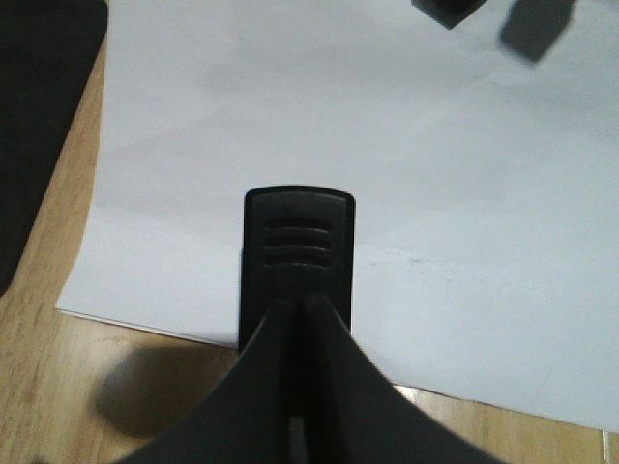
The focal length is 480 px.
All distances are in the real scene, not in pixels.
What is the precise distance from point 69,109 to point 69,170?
3.4cm

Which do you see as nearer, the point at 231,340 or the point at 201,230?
the point at 231,340

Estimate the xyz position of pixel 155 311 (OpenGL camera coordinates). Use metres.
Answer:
(-0.061, -0.043, -0.213)

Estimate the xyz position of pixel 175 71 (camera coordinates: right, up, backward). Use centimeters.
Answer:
(-6.4, 7.8, -26.2)

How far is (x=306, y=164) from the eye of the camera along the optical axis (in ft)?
0.78

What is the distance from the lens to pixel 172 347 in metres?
0.21

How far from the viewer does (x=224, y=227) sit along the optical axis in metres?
0.23

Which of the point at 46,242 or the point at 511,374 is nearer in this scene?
the point at 511,374

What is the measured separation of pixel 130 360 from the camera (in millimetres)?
206

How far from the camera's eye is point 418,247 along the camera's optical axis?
21.8 cm

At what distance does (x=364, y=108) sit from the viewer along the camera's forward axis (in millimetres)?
247

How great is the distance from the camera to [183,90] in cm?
25.7

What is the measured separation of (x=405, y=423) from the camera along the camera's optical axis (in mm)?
67

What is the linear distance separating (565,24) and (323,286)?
0.760ft

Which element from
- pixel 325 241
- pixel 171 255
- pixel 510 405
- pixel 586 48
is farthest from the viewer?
pixel 586 48

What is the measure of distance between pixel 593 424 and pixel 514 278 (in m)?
0.06

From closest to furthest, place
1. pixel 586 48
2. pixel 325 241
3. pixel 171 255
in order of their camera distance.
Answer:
pixel 325 241
pixel 171 255
pixel 586 48

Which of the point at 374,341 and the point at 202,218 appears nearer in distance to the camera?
the point at 374,341

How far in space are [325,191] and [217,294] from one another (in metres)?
0.10

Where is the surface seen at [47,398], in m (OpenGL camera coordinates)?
(-0.102, -0.077, -0.204)

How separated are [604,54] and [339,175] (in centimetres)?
16.1

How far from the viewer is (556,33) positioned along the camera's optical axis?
26.2 cm

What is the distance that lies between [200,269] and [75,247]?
61 mm
